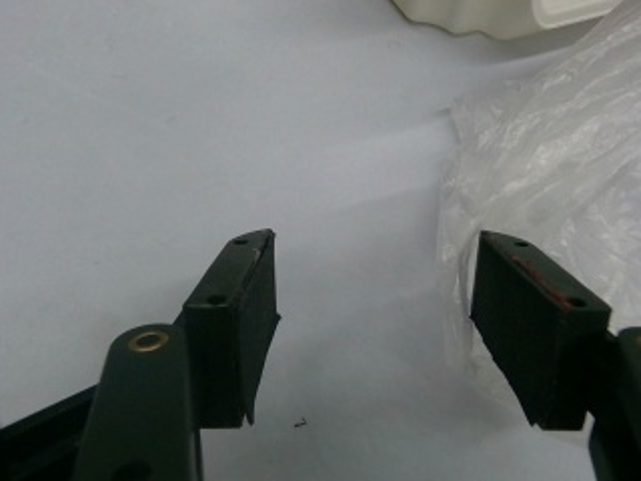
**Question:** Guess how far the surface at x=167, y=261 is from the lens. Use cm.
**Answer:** It's about 13.6 cm away.

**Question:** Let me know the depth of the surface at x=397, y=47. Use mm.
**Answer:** It's about 195 mm away.

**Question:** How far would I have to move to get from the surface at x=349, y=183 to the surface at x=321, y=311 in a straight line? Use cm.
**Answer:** Roughly 4.9 cm in a straight line.

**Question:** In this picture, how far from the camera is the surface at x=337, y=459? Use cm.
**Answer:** Estimated at 11.0 cm.

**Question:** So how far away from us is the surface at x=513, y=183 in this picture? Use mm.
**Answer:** I'd estimate 152 mm.

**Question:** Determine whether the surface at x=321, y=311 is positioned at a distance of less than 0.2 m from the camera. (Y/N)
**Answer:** Y.

